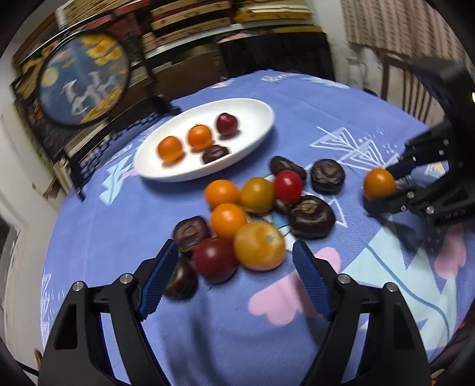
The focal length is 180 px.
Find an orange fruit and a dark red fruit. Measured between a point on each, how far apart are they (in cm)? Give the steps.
Orange fruit: pixel (220, 192), depth ≈ 18.5 cm
Dark red fruit: pixel (213, 257), depth ≈ 13.4 cm
Offset in the image plane ≈ 5.1 cm
Depth offset = 18.5 − 13.4 = 5.1 cm
Total distance = √(offset in the image plane² + depth offset²) = √(5.1² + 5.1²) = 7.2 cm
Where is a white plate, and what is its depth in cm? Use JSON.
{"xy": [254, 115], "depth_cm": 31.7}
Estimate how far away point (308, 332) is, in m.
0.099
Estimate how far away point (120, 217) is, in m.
0.247
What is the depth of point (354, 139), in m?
0.229
